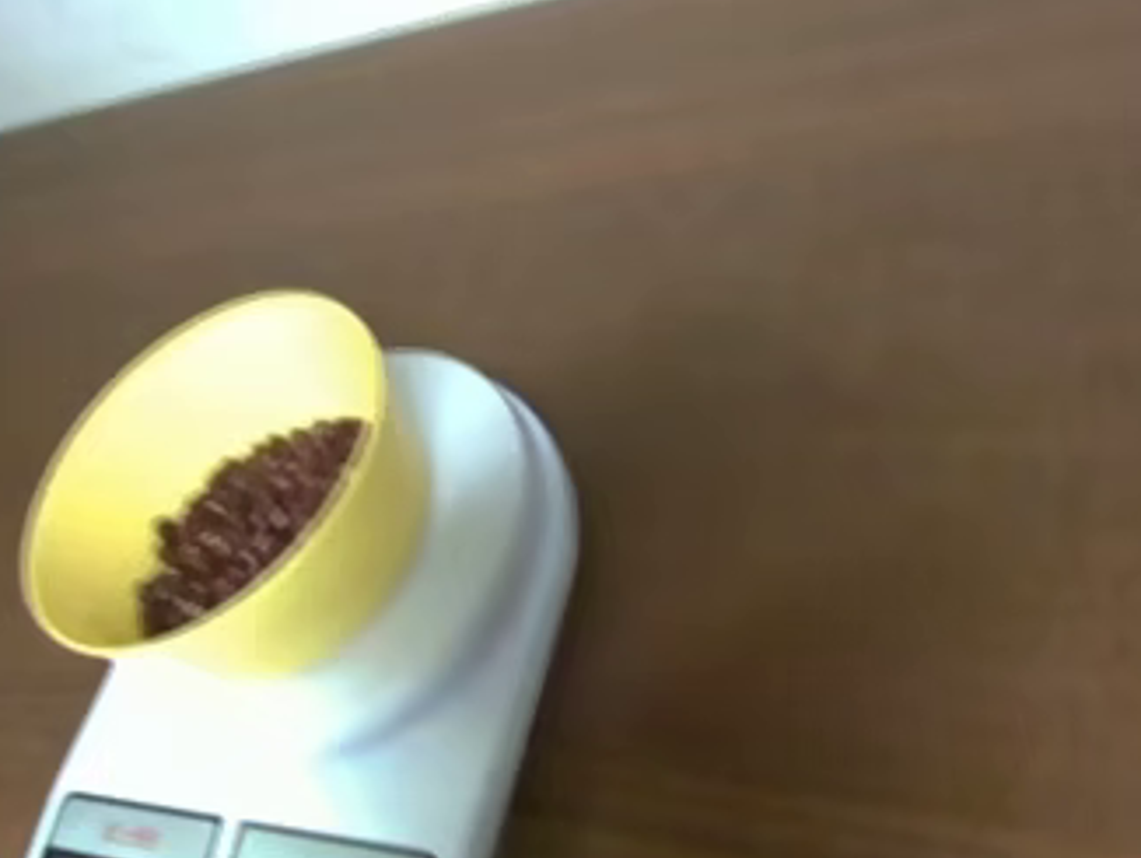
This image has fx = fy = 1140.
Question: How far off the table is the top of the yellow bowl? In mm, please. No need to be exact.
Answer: It reaches 84 mm.

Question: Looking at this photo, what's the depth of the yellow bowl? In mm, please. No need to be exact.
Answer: That's 361 mm.

